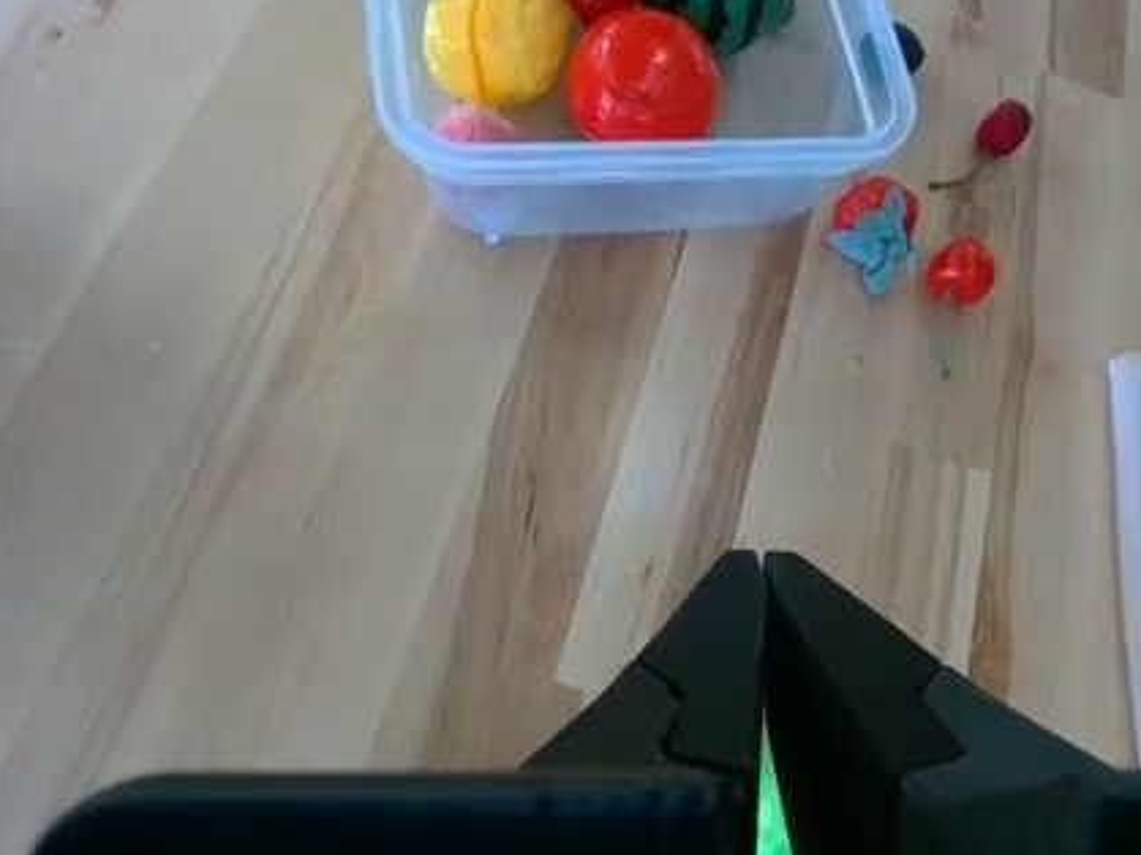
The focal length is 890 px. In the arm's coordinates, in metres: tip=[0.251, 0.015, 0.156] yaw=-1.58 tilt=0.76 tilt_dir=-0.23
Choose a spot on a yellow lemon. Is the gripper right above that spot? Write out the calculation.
Yellow lemon: at (499, 17)
Going straight down, the gripper lands at: (615, 719)
Offset right in the image: about -0.052 m
Offset up in the image: about 0.228 m
Image right, in the arm's axes = (cos(yaw), sin(yaw)) = (cos(-1.58), sin(-1.58)) = (-0.009, -1.000)
Image up, in the arm's axes = (-sin(yaw), cos(yaw)) = (1.000, -0.009)
Move = offset right * image right + offset up * image up = -0.052 * (-0.009, -1.000) + 0.228 * (1.000, -0.009) = (0.228, 0.050) m
Target = tip + move = (0.251, 0.015) + (0.228, 0.050) = (0.479, 0.065) m
Distance to move = sqrt(0.228^2 + 0.050^2) = 0.233 m
Lined up (within 0.02 m)? 0.233 >= 0.02, so no
